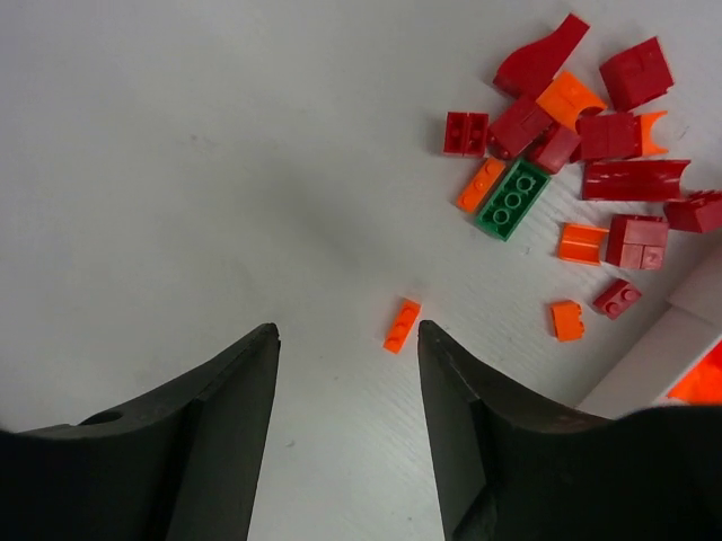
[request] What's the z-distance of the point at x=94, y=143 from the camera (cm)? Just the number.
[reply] 21.8
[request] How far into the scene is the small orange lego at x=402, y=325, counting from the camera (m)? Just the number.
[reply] 0.202
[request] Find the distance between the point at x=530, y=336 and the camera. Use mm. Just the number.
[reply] 200
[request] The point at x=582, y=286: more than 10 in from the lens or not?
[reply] Nope
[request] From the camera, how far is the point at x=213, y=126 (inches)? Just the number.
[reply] 8.2
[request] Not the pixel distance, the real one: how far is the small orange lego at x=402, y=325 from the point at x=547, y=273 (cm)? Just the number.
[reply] 6.8
